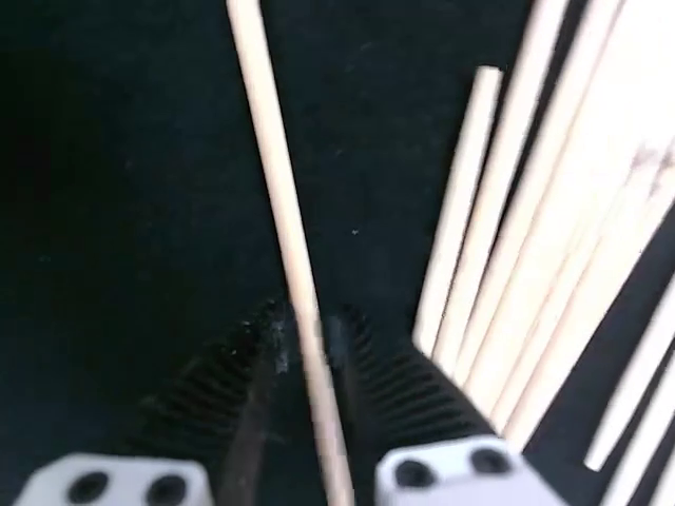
The range from the camera to point (624, 244) is 11.6 cm.
Of the pair point (478, 359) and the smooth wooden chopstick at (266, 158), the one farther out is point (478, 359).
The camera is separated from point (251, 138) by 10.6 cm.
